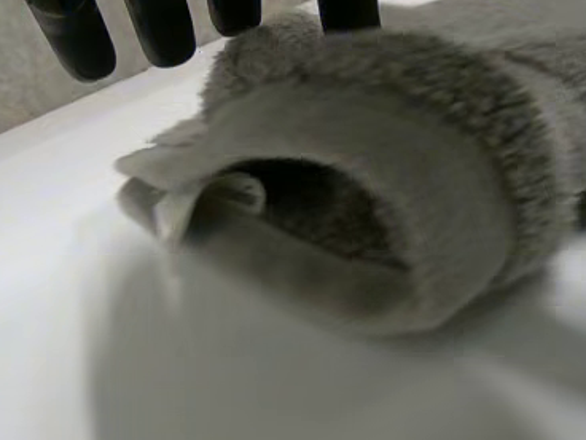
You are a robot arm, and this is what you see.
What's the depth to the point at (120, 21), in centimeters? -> 59 cm.
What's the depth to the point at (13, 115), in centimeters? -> 59 cm.
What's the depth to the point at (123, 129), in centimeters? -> 40 cm.
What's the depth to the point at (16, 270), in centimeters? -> 24 cm.
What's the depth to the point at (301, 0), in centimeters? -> 64 cm.
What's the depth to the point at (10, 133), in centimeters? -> 57 cm.
